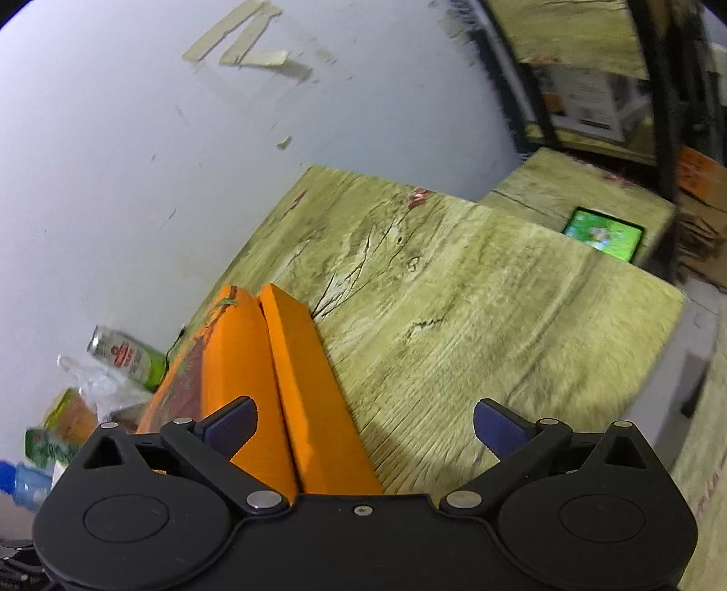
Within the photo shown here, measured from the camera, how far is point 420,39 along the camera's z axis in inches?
20.54

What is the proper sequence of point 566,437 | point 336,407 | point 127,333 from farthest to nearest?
1. point 127,333
2. point 336,407
3. point 566,437

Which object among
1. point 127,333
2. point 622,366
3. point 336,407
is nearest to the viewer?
point 622,366

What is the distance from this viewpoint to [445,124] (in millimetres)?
647

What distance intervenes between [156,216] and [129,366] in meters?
0.27

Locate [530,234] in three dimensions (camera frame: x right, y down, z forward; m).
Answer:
(0.113, -0.058, 0.211)

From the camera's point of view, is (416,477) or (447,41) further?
(447,41)

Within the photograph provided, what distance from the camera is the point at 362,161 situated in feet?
2.00

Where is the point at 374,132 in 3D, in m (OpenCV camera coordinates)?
(0.017, -0.360, 0.591)

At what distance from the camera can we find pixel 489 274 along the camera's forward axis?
0.22m

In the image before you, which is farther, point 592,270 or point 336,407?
point 336,407

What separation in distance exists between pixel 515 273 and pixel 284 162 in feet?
1.59

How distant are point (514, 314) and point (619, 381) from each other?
0.08m

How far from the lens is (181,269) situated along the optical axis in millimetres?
544

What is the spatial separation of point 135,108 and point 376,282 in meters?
0.50

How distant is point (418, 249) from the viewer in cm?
27.8

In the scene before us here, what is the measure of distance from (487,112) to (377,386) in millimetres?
755

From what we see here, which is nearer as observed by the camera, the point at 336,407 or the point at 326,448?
the point at 326,448

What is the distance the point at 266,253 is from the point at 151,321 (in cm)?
28.8

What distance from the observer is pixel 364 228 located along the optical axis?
34.8 centimetres

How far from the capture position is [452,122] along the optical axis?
0.65 m

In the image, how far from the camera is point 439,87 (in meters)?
0.59

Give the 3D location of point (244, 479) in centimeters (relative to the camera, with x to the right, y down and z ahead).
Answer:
(-2.5, 3.3, 6.1)
